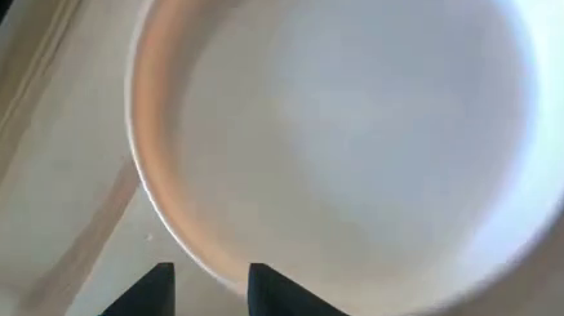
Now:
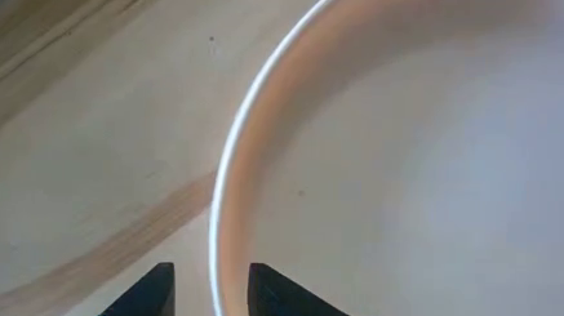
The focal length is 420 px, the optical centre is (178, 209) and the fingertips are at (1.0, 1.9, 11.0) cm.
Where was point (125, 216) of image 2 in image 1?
[95, 201]
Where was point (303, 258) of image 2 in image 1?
[231, 190]
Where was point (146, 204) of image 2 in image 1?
[107, 184]
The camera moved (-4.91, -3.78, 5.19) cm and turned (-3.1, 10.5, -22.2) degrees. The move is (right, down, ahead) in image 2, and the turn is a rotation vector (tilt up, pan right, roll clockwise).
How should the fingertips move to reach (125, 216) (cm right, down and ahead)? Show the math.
Same point in image 1: (95, 201)
Lens distortion: small
With the camera's turn undone = (95, 201) rotated by (3.1, -10.5, 22.2) degrees = (27, 130)
Parallax in x = 27 - 125 = -98 px
Pixels from centre = 27 - 178 = -151 px
Depth = (focal length * move right - pixels from centre * move ahead) / parallax = (420 * (-4.91) - (-151) * 5.19) / (-98) = (-2062.2 - (-783.69)) / (-98) = -1278.51 / (-98) = 13.0 cm
Right of the camera = (x - centre x) * depth / focal length = (125 - 178) * 13.0 / 420 = -1.6 cm
Down from the camera = (y - centre y) * depth / focal length = (216 - 209) * 13.0 / 420 = 0.2 cm
From the fingertips = (right, down, depth) - fingertips = (-1.6, 0.2, 13.0) - (1.0, 1.9, 11.0) = (-2.6, -1.7, 2.0) cm
Between the fingers? no
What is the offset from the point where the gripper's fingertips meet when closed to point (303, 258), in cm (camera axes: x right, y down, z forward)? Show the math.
Same point in image 1: (231, 190)
Lens distortion: small
With the camera's turn undone = (231, 190) rotated by (3.1, -10.5, 22.2) degrees = (163, 175)
Parallax in x = 163 - 303 = -140 px
Pixels from centre = 163 - 178 = -15 px
Depth = (focal length * move right - pixels from centre * move ahead) / parallax = (420 * (-4.91) - (-15) * 5.19) / (-140) = (-2062.2 - (-77.85)) / (-140) = -1984.35 / (-140) = 14.2 cm
Right of the camera = (x - centre x) * depth / focal length = (303 - 178) * 14.2 / 420 = 4.2 cm
Down from the camera = (y - centre y) * depth / focal length = (258 - 209) * 14.2 / 420 = 1.7 cm
From the fingertips = (right, down, depth) - fingertips = (4.2, 1.7, 14.2) - (1.0, 1.9, 11.0) = (3.2, -0.2, 3.2) cm
Between the fingers? no
